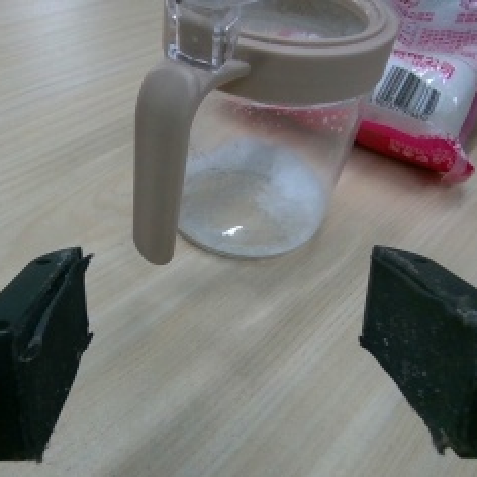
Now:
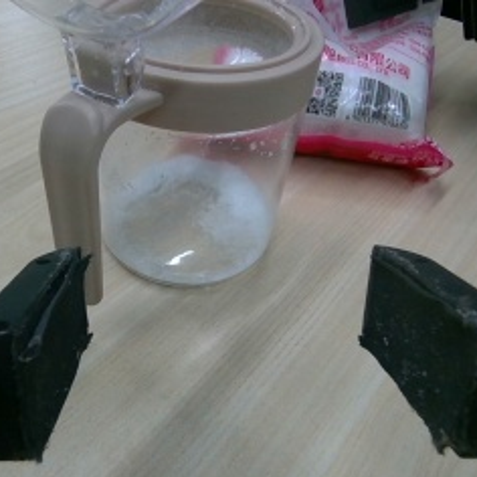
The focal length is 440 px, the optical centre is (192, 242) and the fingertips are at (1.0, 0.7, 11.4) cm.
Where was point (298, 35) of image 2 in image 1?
[372, 18]
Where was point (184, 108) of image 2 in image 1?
[269, 78]
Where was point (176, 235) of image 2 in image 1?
[234, 210]
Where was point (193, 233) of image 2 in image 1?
[249, 209]
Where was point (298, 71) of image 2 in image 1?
[376, 49]
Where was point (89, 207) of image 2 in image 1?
[177, 169]
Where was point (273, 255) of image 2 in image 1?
[325, 235]
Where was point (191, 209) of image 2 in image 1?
[247, 187]
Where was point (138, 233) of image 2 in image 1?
[197, 206]
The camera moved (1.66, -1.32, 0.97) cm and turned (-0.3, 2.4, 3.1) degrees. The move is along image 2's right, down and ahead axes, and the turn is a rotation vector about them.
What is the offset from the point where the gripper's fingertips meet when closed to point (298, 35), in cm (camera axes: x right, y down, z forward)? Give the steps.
In image 1: (372, 18)
Lens distortion: small
With the camera's turn undone = (372, 18) rotated by (0.3, -2.4, -3.1) degrees = (339, 10)
Shift in x = 339 − 298 = 41 px
Pixels from centre = 339 − 192 = 147 px
Depth = (focal length × move right − pixels from centre × move ahead) / shift = (440 × 1.66 − 147 × 0.97) / 41 = (730.4 − 142.59) / 41 = 587.81 / 41 = 14.3 cm
Right of the camera = (x − centre x) × depth / focal length = (298 − 192) × 14.3 / 440 = 3.4 cm
Down from the camera = (y − centre y) × depth / focal length = (35 − 242) × 14.3 / 440 = -6.7 cm
From the fingertips = (right, down, depth) − fingertips = (3.4, -6.7, 14.3) − (1.0, 0.7, 11.4) = (2.4, -7.4, 2.9) cm
Between the fingers? no
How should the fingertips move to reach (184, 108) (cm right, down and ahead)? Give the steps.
In image 1: (269, 78)
Lens distortion: small
With the camera's turn undone = (269, 78) rotated by (0.3, -2.4, -3.1) degrees = (241, 73)
Shift in x = 241 − 184 = 57 px
Pixels from centre = 241 − 192 = 49 px
Depth = (focal length × move right − pixels from centre × move ahead) / shift = (440 × 1.66 − 49 × 0.97) / 57 = (730.4 − 47.53) / 57 = 682.87 / 57 = 12.0 cm
Right of the camera = (x − centre x) × depth / focal length = (184 − 192) × 12.0 / 440 = -0.2 cm
Down from the camera = (y − centre y) × depth / focal length = (108 − 242) × 12.0 / 440 = -3.7 cm
From the fingertips = (right, down, depth) − fingertips = (-0.2, -3.7, 12.0) − (1.0, 0.7, 11.4) = (-1.2, -4.4, 0.6) cm
Between the fingers? no
